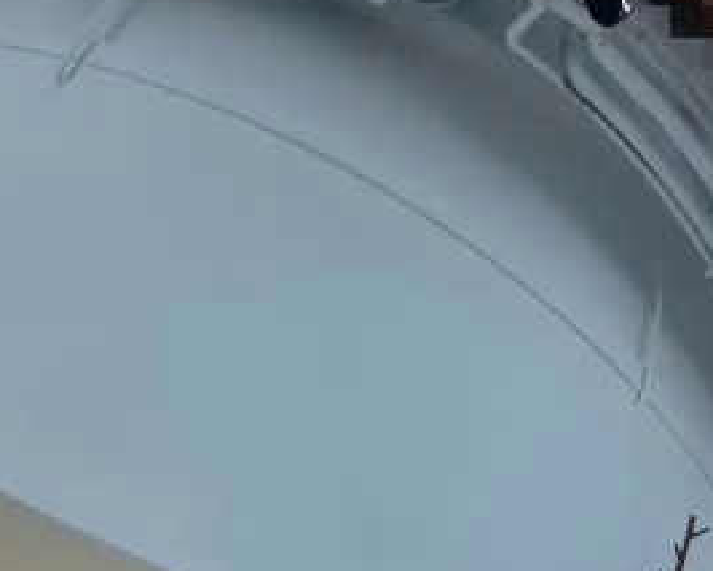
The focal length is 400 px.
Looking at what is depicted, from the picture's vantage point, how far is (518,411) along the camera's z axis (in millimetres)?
1414

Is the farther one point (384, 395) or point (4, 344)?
point (384, 395)

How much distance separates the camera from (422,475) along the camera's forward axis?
1.180 meters

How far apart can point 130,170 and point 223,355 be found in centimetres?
64.3

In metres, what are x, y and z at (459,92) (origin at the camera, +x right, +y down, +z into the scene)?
(0.473, -0.841, 1.922)

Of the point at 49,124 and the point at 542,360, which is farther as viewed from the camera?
the point at 542,360

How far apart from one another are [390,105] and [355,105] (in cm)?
15.3

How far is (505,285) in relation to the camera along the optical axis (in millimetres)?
1558

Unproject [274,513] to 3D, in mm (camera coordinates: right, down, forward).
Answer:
(-187, 598, 957)

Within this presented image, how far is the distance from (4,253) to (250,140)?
0.836 meters

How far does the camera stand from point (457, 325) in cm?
140.4

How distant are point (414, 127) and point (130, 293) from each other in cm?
124.2

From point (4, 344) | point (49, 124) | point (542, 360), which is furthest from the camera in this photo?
point (542, 360)

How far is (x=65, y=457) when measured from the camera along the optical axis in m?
0.775

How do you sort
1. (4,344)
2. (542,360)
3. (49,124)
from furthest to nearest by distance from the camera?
(542,360), (49,124), (4,344)

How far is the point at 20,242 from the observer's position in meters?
0.928

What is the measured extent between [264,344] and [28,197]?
2.759ft

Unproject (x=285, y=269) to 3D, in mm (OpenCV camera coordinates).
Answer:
(-200, -51, 1215)

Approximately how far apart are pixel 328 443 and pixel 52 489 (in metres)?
0.779

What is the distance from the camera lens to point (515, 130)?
6.541 feet

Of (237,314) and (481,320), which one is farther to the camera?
(481,320)

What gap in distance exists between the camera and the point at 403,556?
1074mm

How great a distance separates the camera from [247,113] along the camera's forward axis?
1376 millimetres
